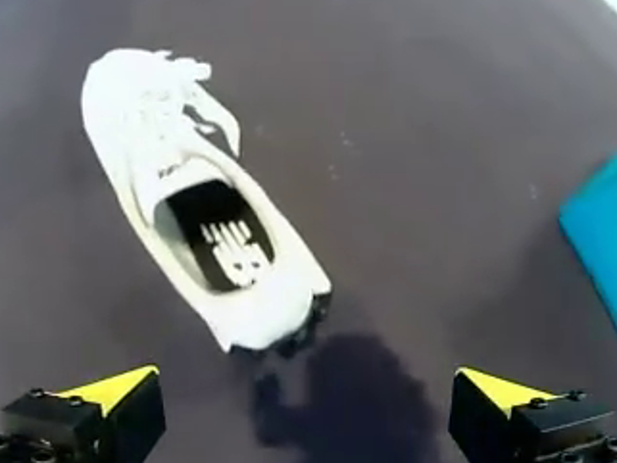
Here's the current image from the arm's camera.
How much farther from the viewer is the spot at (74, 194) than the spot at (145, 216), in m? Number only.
0.109

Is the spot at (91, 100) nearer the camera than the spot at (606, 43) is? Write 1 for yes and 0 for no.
1

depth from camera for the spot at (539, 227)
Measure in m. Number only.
0.305

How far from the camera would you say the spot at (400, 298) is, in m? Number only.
0.297

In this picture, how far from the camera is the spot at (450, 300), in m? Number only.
0.295

